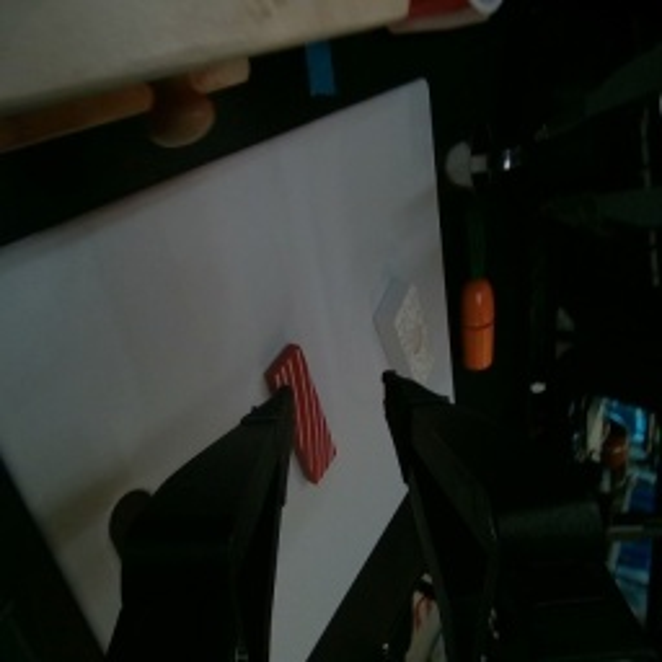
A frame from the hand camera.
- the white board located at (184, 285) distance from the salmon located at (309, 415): 10.5 centimeters.
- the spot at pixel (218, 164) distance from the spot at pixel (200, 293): 5.1 centimeters.
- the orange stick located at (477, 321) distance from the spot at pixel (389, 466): 14.7 centimeters.
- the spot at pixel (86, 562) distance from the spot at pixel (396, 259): 25.8 centimeters.
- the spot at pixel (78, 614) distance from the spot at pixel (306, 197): 20.2 centimeters.
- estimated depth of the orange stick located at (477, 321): 41.2 centimeters.
